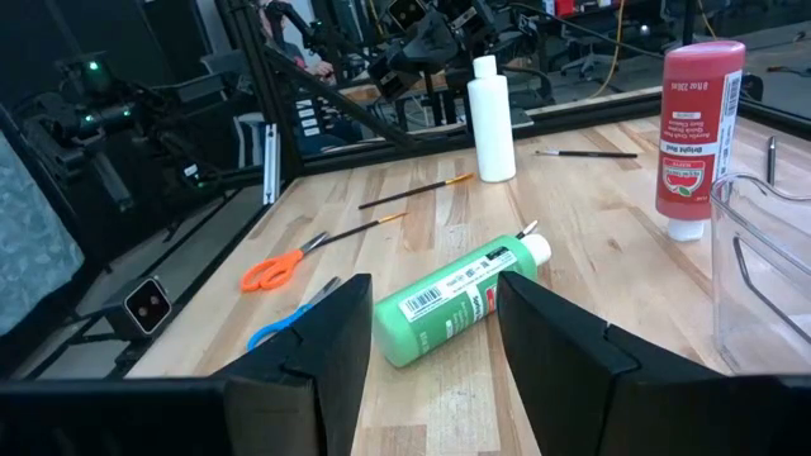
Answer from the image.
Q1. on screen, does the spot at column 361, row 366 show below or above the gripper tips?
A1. below

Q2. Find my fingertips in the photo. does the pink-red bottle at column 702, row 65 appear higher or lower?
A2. higher

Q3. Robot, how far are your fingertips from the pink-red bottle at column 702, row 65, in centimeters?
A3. 30.2

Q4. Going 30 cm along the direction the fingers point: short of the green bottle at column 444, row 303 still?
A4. no

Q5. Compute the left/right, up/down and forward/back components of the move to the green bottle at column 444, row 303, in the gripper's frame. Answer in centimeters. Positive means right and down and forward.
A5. [1.8, 10.3, 16.4]

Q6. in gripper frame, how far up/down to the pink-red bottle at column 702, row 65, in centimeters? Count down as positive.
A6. -5.9

